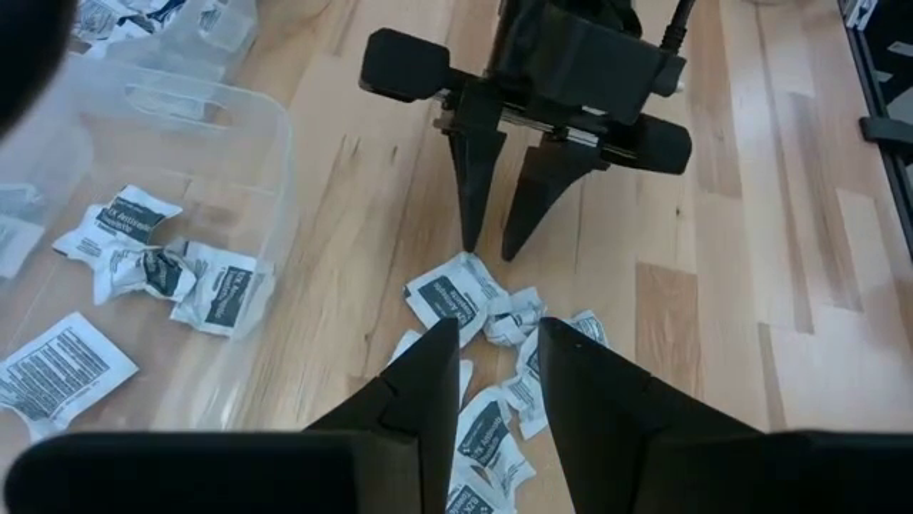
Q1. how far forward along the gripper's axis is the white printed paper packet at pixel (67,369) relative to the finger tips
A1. I'd say 4.0 inches.

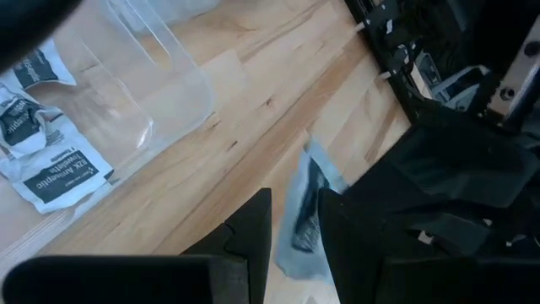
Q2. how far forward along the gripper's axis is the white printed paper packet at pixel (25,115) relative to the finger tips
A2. I'd say 2.7 inches.

